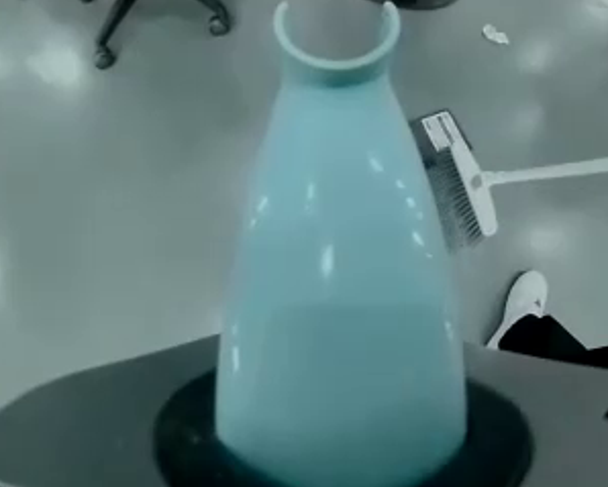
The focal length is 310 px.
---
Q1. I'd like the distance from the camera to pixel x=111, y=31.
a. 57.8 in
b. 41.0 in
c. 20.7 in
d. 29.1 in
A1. d

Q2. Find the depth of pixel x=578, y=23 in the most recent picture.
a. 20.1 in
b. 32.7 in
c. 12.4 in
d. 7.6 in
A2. b

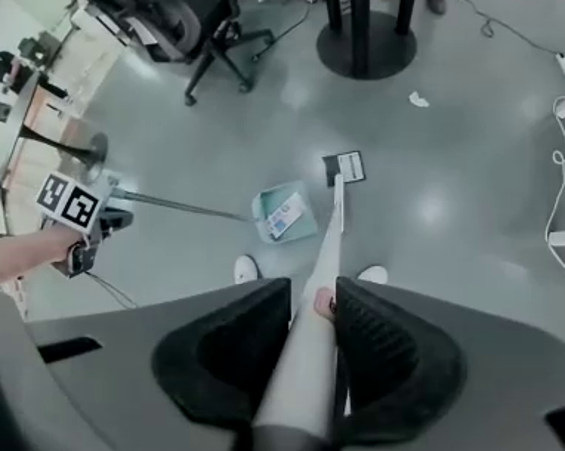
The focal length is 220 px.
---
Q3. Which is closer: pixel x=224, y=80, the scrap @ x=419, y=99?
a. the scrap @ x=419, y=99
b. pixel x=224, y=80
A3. a

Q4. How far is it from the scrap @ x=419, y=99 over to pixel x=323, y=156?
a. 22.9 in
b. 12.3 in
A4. a

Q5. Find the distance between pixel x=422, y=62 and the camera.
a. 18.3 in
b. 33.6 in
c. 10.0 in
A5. b

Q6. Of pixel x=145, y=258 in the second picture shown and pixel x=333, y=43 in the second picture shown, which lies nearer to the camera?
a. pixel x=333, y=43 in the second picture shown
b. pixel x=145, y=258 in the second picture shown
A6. a

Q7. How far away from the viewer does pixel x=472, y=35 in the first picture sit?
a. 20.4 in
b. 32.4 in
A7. b

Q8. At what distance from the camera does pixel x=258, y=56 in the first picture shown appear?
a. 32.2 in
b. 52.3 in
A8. a

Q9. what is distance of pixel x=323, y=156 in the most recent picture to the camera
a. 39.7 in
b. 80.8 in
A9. a

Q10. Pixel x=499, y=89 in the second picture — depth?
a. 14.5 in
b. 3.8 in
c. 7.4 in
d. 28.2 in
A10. d

